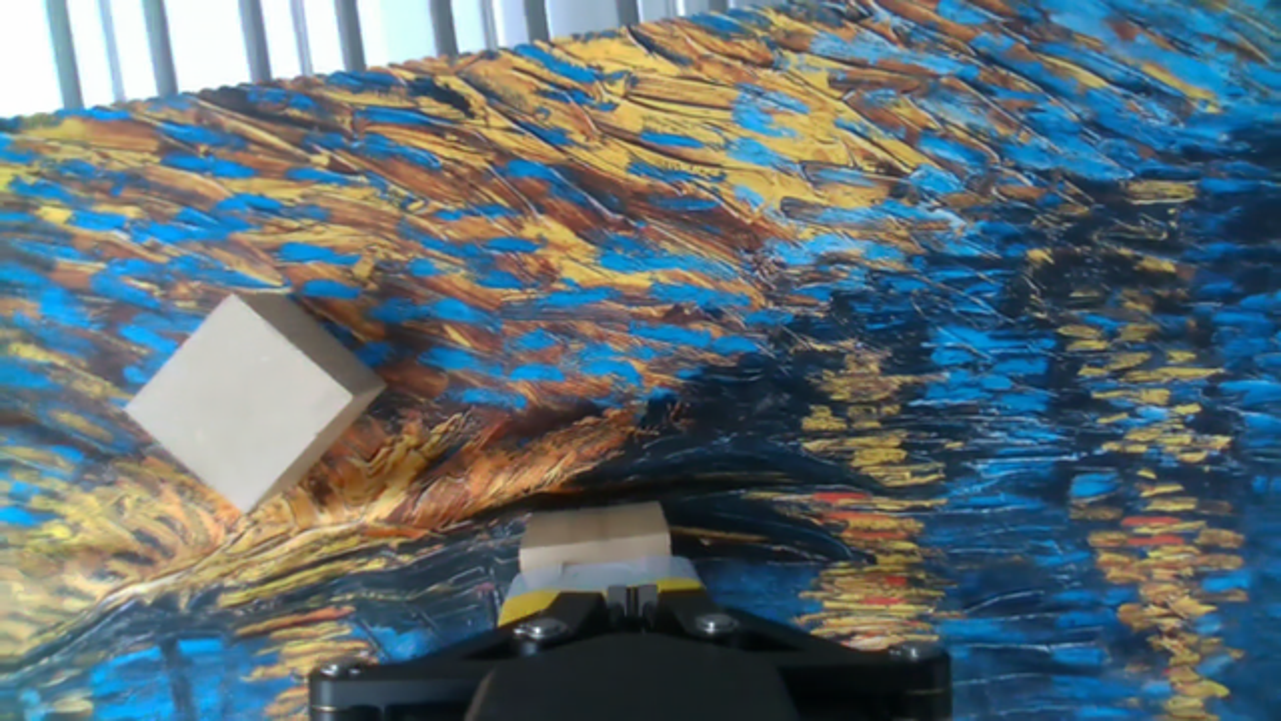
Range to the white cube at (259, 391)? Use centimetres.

33.5 centimetres.

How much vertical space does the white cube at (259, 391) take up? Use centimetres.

5.9 centimetres.

